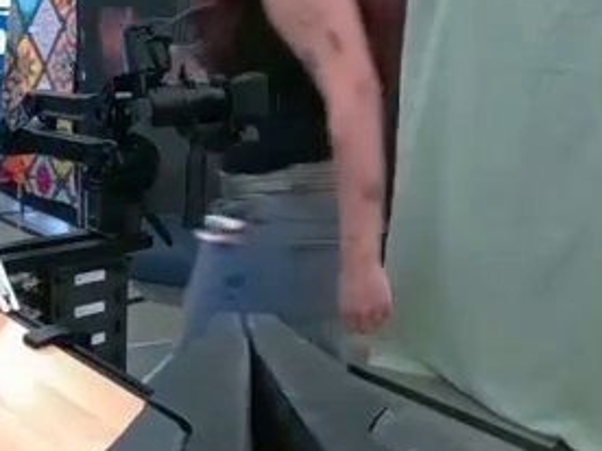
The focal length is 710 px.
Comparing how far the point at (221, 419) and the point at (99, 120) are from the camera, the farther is the point at (99, 120).
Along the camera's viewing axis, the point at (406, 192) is 2.24 meters out.
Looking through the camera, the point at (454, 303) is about 2.19 meters away.
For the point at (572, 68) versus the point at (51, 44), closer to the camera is the point at (572, 68).
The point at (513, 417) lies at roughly 2.11 meters from the camera.
